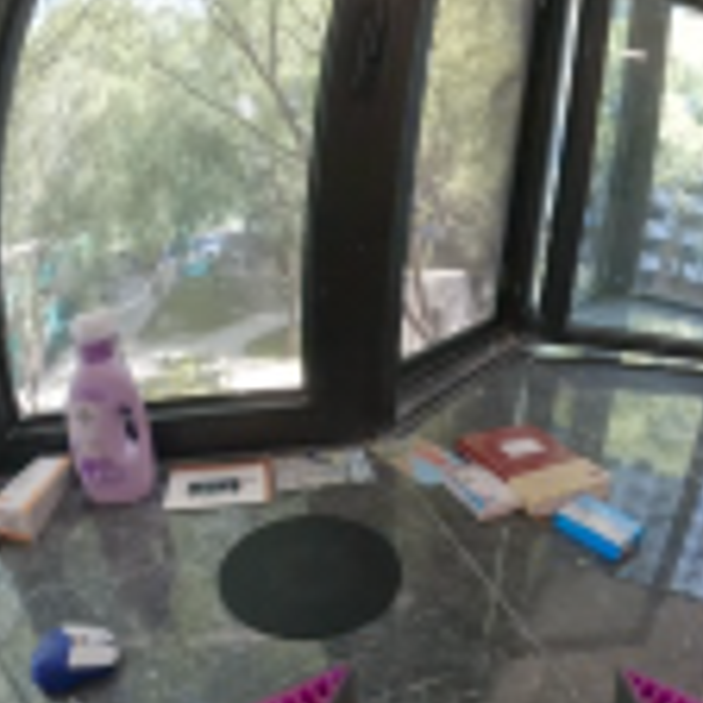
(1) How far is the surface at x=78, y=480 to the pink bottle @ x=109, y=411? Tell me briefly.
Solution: The 3D distance between the surface at x=78, y=480 and the pink bottle @ x=109, y=411 comes to 203 millimeters.
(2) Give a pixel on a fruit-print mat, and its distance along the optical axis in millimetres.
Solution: I can't see the fruit-print mat here.
